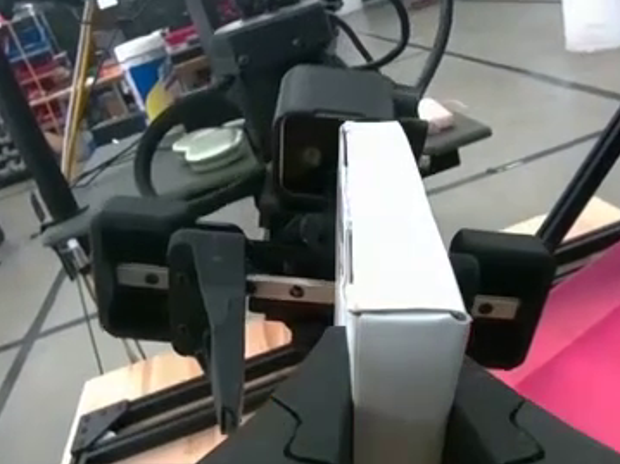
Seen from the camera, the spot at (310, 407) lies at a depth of 7.1 cm.
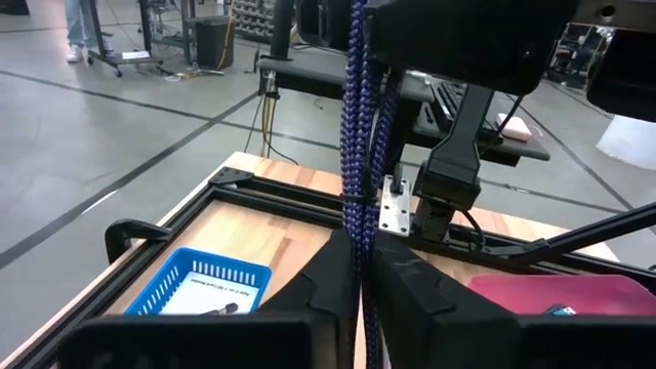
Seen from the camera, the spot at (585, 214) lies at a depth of 250.7 cm.
